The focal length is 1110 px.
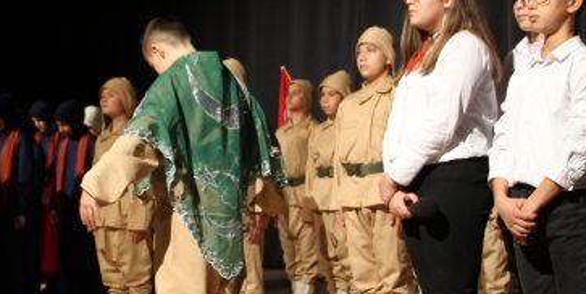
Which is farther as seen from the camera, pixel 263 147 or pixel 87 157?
pixel 87 157

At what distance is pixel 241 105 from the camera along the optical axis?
3.54 meters

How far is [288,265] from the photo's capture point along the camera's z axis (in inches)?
283

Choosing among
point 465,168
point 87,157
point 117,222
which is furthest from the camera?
point 87,157

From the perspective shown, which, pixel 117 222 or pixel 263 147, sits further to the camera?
pixel 117 222

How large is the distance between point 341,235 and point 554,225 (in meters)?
2.85

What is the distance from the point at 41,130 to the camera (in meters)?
8.32

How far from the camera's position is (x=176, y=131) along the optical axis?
3415 millimetres

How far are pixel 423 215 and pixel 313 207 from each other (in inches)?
139

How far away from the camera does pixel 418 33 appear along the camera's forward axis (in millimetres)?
3460

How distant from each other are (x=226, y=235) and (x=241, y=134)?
33 cm

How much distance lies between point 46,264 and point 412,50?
5.13 meters

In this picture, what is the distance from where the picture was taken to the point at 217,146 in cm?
342

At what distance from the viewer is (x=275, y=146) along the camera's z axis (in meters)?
3.73

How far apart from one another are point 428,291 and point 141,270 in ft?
8.93

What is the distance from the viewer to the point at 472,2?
3.38 meters

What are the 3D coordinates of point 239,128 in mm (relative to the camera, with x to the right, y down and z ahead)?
(-168, -58, 3483)

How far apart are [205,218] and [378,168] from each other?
1.76 m

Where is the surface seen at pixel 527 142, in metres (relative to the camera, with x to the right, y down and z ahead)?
(0.59, -0.01, 2.85)

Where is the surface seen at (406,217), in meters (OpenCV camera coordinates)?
(0.33, 0.20, 3.26)

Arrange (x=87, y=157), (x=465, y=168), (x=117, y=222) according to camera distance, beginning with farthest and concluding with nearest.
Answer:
(x=87, y=157) → (x=117, y=222) → (x=465, y=168)

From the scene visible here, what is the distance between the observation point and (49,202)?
784 centimetres
